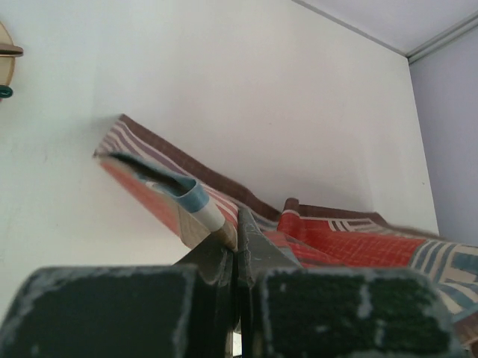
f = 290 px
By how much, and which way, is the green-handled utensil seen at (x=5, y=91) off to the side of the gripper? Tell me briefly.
It comes to 26 cm to the left.
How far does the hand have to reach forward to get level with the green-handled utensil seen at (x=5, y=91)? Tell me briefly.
Around 20 cm to go.
